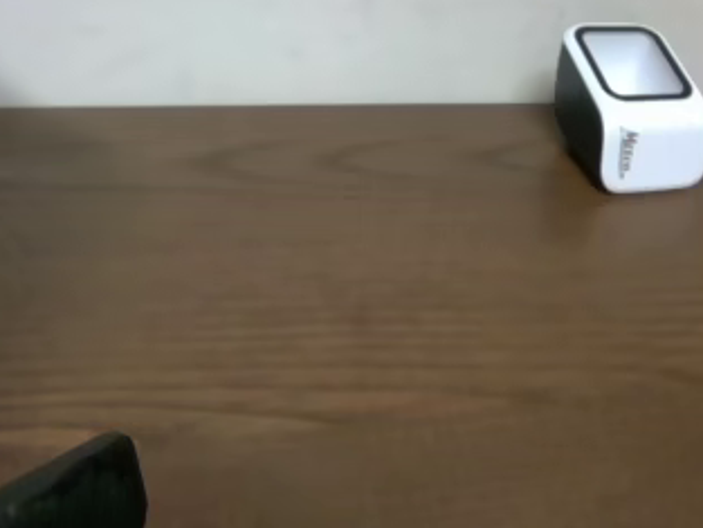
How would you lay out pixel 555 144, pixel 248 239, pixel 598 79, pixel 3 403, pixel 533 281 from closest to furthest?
pixel 3 403 → pixel 533 281 → pixel 248 239 → pixel 598 79 → pixel 555 144

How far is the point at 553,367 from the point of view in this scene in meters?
0.352

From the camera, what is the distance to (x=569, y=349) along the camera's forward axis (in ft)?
1.189

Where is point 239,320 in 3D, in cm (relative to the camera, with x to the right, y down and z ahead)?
(-5.4, 2.8, 38.7)

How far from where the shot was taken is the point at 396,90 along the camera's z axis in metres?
0.611

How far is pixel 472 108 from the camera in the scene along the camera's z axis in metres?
0.607

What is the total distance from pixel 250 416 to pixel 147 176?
23.0 centimetres

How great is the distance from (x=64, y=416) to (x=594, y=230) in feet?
1.010

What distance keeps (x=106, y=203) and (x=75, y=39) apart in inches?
6.74

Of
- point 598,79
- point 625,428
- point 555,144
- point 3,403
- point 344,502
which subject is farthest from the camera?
point 555,144

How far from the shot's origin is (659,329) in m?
0.374

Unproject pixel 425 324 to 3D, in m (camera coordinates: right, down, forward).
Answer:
(0.039, 0.031, 0.380)

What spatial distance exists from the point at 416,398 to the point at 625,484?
0.099 m

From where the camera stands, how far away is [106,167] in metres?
0.518

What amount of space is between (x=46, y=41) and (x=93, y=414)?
1.144 feet

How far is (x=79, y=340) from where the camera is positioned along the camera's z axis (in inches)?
14.87

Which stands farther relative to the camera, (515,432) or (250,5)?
(250,5)

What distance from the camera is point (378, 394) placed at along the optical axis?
34.1cm

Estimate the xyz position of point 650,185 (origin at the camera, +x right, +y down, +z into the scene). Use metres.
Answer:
(0.210, -0.055, 0.486)

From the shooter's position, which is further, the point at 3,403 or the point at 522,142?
the point at 522,142

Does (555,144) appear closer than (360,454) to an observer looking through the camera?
No

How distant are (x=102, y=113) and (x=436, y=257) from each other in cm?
30.5

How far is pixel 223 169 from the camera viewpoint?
51.6 cm
